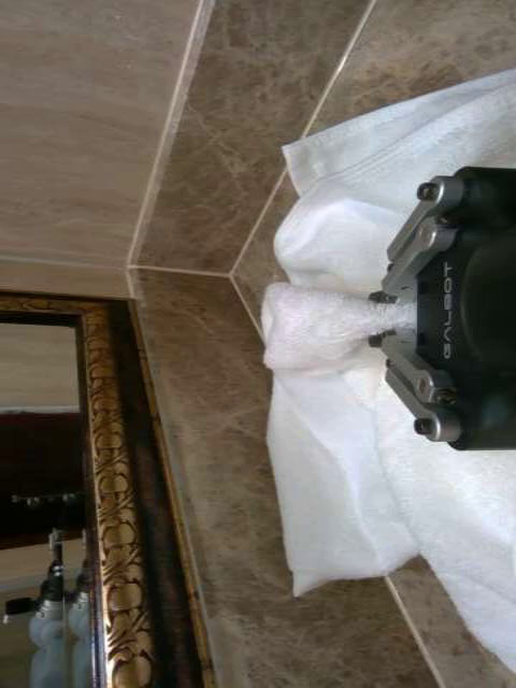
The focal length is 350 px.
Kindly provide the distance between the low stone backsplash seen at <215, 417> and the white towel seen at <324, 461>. ~4.7 in
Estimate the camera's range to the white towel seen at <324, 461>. ~10.3 in
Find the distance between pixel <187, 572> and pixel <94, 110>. ~17.4 in
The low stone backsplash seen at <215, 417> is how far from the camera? ~14.0 in
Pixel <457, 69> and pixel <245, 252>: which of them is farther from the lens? pixel <245, 252>
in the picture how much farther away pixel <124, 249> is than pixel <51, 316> ~4.0 in
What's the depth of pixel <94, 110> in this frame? ~14.8 in
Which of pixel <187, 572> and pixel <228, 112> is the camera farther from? pixel <228, 112>
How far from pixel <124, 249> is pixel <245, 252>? ~5.1 in
